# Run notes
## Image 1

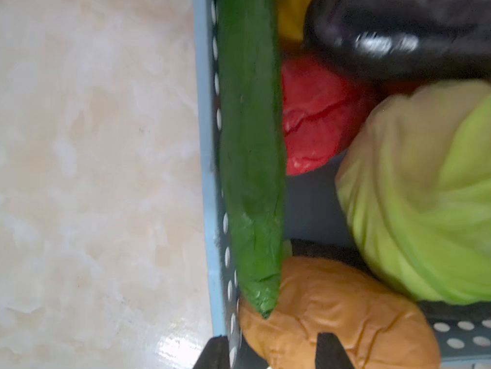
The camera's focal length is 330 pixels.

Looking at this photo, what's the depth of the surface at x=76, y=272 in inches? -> about 9 in
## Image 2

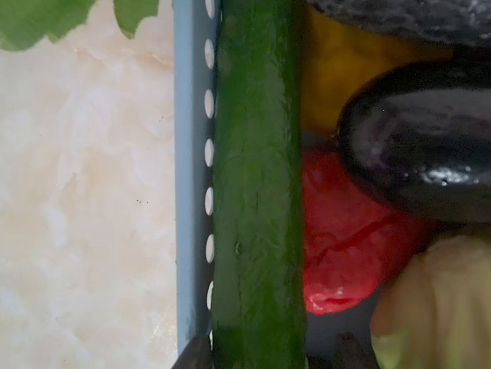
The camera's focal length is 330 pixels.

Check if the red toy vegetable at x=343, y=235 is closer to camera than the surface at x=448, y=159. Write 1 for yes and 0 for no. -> 0
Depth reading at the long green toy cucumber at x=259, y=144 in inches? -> about 3 in
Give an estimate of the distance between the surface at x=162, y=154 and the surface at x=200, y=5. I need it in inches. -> about 4 in
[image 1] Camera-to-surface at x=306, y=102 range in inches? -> about 6 in
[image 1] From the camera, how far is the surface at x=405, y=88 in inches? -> about 6 in
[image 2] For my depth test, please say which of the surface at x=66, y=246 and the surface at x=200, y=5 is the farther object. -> the surface at x=66, y=246
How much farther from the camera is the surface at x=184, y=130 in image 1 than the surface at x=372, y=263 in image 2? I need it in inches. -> 4 in
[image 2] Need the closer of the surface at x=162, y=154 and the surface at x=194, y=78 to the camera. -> the surface at x=194, y=78
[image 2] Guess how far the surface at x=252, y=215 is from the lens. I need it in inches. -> about 3 in
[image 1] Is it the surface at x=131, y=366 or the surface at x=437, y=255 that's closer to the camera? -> the surface at x=437, y=255
